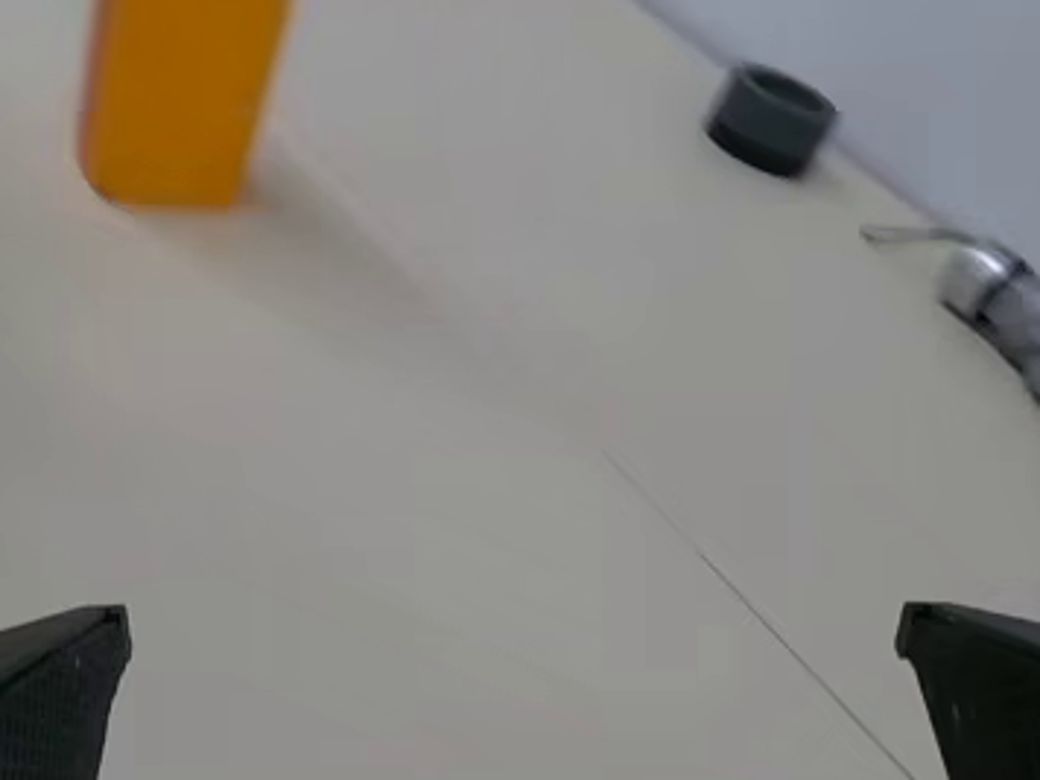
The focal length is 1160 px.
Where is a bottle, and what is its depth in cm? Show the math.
Location: (194, 36)
Edges: (97, 0), (288, 28)
Size in the image = sqrt((288 - 97)^2 + (28 - 0)^2) = 193 px
Physical size: about 6.2 cm
Distance = focal length * physical size / size in the image = 1160 * 6.2 / 193 = 37.3 cm
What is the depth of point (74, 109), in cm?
42.9
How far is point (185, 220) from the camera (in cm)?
40.0
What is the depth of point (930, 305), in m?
0.579
